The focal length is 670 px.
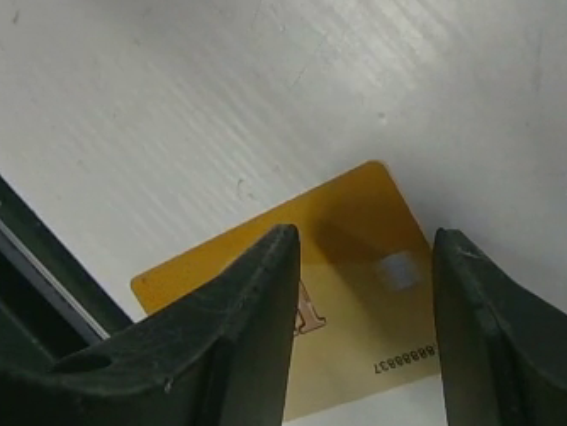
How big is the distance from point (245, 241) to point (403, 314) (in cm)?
4.3

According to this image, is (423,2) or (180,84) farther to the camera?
(180,84)

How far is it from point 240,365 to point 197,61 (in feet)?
0.30

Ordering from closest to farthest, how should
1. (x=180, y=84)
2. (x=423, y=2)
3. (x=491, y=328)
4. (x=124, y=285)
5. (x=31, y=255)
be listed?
1. (x=491, y=328)
2. (x=423, y=2)
3. (x=180, y=84)
4. (x=124, y=285)
5. (x=31, y=255)

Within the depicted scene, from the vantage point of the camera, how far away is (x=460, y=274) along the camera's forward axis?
10.9cm

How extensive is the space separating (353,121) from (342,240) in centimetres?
3.0

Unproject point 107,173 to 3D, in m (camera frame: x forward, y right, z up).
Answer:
(0.184, -0.046, 0.011)

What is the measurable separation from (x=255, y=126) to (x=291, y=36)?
24 mm

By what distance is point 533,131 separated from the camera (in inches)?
5.15

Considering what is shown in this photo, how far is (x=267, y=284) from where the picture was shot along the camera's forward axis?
10.8 cm

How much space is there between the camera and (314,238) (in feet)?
0.54

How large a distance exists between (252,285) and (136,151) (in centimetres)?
8.2

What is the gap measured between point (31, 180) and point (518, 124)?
134mm

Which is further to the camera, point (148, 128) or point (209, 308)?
point (148, 128)

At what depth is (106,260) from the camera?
196mm

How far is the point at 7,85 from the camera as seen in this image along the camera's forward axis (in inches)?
7.40

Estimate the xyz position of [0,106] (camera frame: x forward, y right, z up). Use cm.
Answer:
(19.1, -7.6, 3.0)

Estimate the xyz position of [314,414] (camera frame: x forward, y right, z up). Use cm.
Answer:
(18.4, 0.9, -5.4)

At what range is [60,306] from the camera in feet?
0.72

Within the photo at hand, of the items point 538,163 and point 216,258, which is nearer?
point 538,163

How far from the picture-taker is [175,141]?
17.1cm

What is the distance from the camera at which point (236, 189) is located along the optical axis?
0.551 feet

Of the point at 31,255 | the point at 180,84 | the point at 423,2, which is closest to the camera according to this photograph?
the point at 423,2
